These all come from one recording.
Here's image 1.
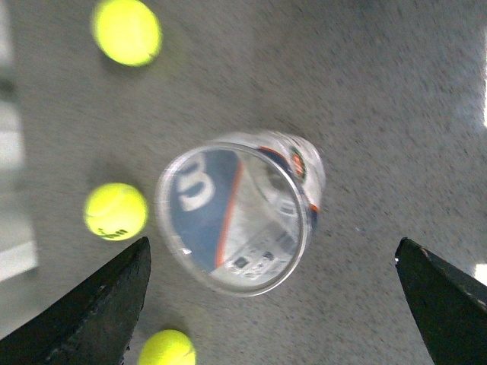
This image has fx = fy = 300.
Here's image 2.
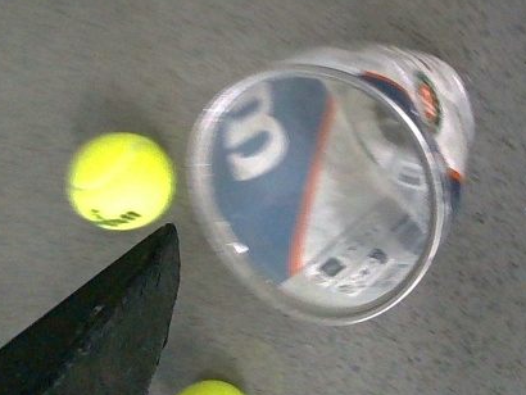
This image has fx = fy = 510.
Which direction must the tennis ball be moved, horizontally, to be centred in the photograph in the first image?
right
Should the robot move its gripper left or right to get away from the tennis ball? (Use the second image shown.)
right
